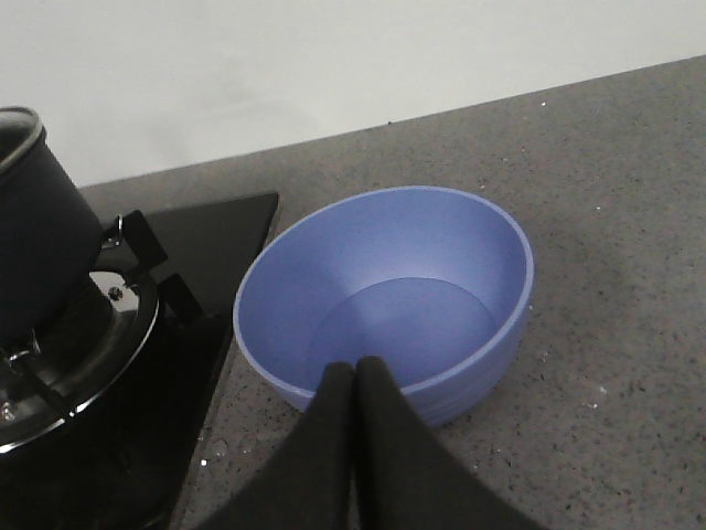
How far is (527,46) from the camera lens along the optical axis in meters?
0.513

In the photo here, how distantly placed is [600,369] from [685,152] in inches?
8.20

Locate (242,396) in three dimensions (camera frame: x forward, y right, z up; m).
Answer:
(0.323, -0.069, -0.085)

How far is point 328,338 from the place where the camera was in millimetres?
323

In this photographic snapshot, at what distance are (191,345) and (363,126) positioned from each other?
30.7 cm

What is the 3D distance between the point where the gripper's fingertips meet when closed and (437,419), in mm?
123

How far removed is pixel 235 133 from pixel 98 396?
0.324 m

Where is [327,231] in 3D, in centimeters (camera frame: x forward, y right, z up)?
(32.3, -1.8, 1.3)

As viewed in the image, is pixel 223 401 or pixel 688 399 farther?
pixel 223 401

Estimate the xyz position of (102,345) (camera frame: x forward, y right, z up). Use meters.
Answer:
(0.367, -0.172, -0.062)

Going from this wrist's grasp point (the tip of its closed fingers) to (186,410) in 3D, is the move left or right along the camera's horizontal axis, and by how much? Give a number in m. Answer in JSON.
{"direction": "left", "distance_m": 0.100}

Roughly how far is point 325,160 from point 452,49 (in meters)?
0.161

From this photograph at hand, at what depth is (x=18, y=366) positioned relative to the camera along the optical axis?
0.990ft

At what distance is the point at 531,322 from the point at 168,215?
347mm

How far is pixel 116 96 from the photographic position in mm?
554

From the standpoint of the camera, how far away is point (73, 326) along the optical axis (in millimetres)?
357

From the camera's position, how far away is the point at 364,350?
313 millimetres

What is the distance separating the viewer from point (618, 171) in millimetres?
395

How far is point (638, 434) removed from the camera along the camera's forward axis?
246mm

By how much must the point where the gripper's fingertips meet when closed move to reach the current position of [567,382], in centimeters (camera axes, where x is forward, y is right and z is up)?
(15.7, 10.5, -3.3)

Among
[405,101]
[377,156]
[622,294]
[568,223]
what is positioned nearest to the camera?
[622,294]

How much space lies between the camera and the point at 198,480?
285 mm

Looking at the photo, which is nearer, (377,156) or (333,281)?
(333,281)

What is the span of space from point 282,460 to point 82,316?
0.337 m

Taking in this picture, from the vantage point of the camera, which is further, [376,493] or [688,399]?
[688,399]

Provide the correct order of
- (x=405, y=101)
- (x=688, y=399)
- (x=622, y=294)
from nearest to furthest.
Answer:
(x=688, y=399), (x=622, y=294), (x=405, y=101)

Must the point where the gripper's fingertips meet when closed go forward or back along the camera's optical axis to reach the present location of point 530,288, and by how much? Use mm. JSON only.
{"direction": "forward", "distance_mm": 113}
